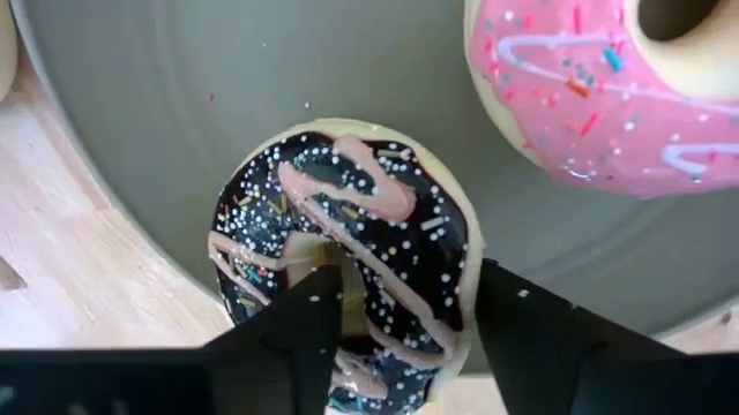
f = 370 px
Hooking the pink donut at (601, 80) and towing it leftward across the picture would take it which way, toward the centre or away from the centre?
toward the centre
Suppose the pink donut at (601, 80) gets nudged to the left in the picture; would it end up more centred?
yes
